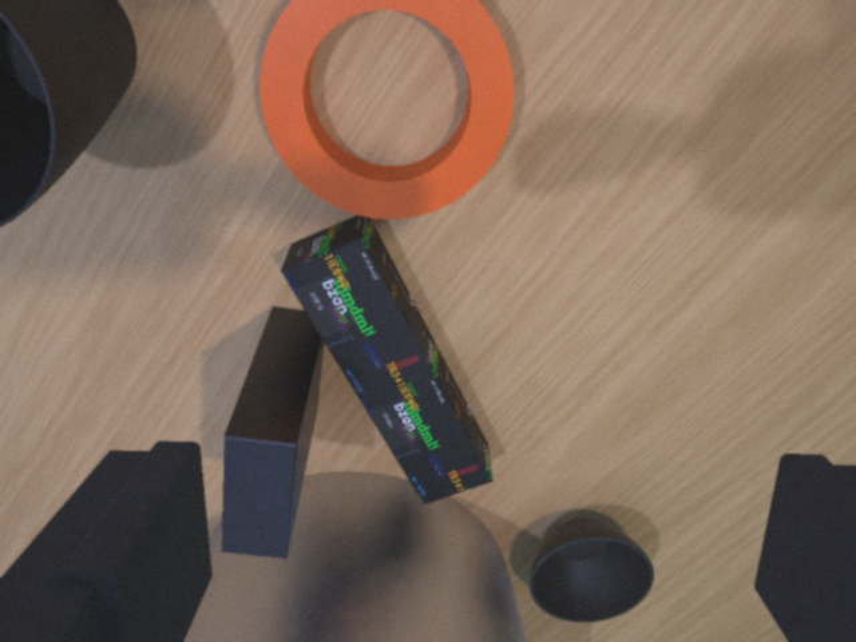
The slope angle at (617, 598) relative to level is 68 deg.
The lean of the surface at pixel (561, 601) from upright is 24 deg.
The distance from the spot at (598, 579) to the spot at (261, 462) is 288 millimetres.
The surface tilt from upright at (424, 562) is 4 deg.
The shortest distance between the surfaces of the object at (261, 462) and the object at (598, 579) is 164 millimetres.
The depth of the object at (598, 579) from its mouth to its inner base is 34 millimetres.
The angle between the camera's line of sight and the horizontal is 60 deg.
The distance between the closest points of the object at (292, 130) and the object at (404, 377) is 6 millimetres.
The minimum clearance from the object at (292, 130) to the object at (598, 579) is 228 millimetres.
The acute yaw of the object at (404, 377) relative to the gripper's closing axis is 65 deg.
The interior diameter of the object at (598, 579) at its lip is 76 millimetres.
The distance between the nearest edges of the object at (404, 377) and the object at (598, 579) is 66 millimetres.
